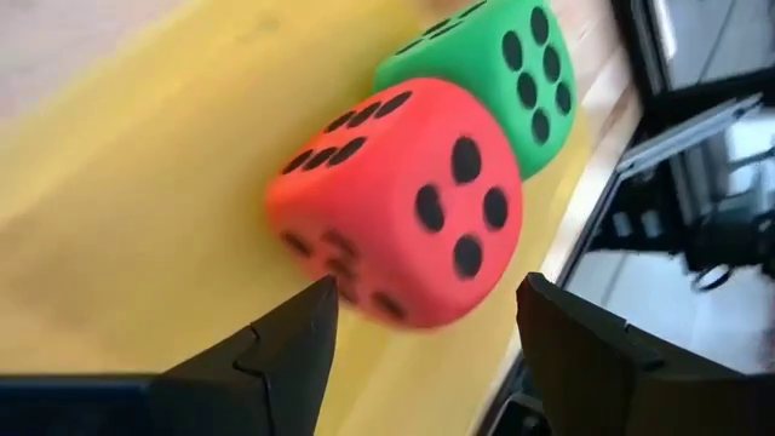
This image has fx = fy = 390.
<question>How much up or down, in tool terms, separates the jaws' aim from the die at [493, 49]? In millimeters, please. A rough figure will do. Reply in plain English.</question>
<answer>That's 67 millimetres up, gripper frame.</answer>
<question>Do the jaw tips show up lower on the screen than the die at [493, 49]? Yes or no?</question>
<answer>Yes.</answer>
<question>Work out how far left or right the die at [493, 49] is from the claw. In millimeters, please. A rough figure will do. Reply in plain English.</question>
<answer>31 millimetres to the right to line up with the die at [493, 49].</answer>
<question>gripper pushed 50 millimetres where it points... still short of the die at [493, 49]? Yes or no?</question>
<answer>Yes</answer>
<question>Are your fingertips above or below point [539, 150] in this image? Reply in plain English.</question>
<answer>In the image, the fingertips are below point [539, 150].</answer>
